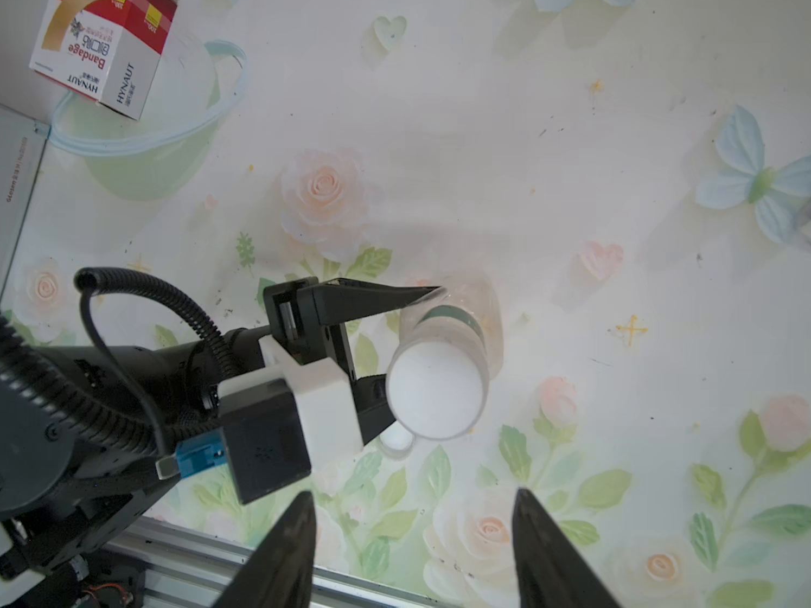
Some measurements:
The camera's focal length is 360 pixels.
Operator: How far are the tips of the gripper jaws from the white cap near [436, 391]?
Robot: The gap between the jaw tips and the white cap near [436, 391] is about 46 millimeters.
